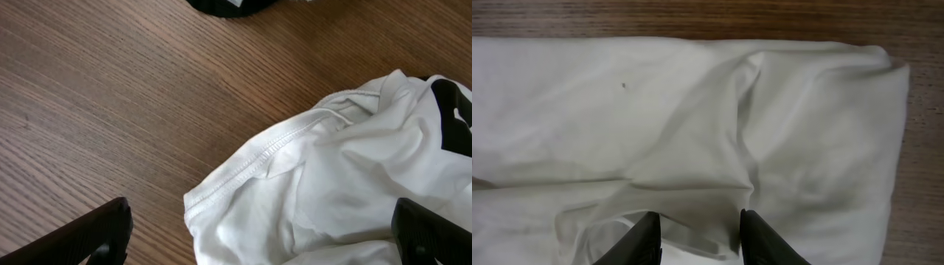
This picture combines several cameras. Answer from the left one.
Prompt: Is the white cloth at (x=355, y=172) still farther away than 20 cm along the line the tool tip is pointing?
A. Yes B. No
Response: B.

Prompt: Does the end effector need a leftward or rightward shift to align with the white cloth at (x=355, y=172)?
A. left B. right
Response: B.

